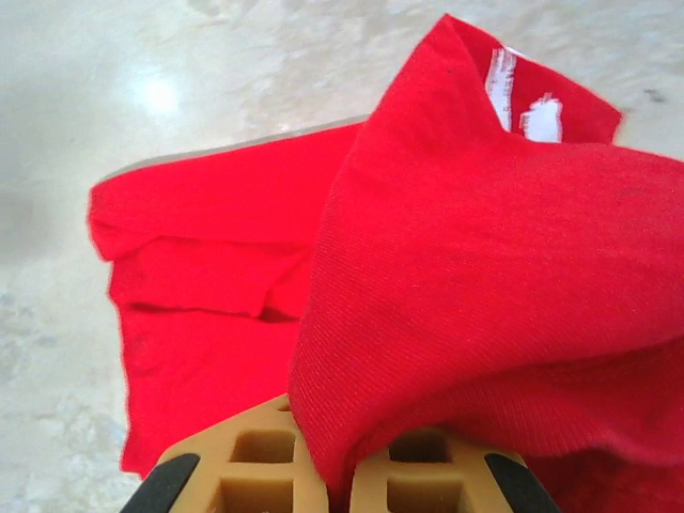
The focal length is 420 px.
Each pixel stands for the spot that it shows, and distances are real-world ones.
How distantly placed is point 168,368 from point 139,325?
3.9cm

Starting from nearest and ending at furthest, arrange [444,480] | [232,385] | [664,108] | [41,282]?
[444,480] → [664,108] → [232,385] → [41,282]

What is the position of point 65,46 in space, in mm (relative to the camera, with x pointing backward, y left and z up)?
(-343, 225, 170)

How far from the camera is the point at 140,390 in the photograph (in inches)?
12.70

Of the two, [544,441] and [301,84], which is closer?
[544,441]

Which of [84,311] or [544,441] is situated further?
[84,311]

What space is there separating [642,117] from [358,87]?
175 mm

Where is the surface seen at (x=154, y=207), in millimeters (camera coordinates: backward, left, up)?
(-309, 136, 34)

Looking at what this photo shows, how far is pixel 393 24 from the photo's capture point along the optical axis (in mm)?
281

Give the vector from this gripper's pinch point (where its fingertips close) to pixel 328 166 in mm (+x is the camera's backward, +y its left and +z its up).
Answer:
(-185, 8, 92)

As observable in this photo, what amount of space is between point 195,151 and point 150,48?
0.299 feet

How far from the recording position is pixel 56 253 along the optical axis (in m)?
0.347

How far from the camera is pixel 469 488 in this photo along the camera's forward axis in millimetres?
56

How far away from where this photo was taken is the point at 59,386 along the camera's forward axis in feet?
1.141

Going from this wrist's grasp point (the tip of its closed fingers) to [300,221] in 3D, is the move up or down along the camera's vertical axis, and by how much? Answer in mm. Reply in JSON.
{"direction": "up", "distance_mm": 55}

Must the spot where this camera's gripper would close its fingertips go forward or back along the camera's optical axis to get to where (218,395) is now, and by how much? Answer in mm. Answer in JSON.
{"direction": "forward", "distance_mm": 210}

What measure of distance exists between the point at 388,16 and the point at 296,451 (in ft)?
0.954

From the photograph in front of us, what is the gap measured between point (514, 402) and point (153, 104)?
34.1cm

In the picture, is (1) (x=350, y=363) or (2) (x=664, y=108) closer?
(1) (x=350, y=363)

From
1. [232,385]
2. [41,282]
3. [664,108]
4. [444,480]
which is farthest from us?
[41,282]

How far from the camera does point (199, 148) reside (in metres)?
0.315

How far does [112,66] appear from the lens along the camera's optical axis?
0.332 meters

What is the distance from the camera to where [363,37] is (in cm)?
28.6

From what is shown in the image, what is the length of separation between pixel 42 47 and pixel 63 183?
4.55 inches

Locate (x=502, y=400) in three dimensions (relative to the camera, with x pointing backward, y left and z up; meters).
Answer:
(-0.064, -0.025, -0.022)

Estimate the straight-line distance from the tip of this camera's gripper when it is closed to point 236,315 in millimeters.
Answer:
217

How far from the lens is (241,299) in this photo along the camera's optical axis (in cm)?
29.5
